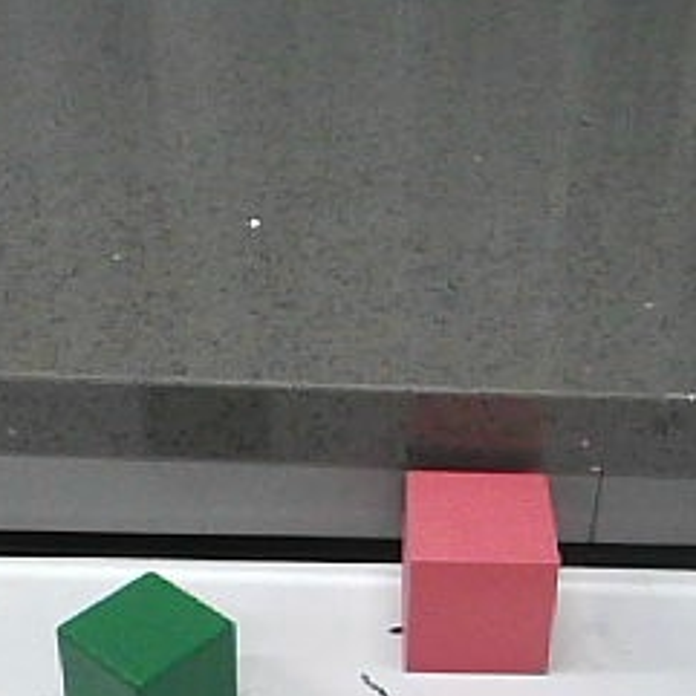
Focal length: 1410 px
**What's the depth of the red cube at pixel <477, 529> in this frame in centimeters?**
56.3 centimetres

**open gripper how much for the red cube at pixel <477, 529> in centimeters?**
5.8 centimetres

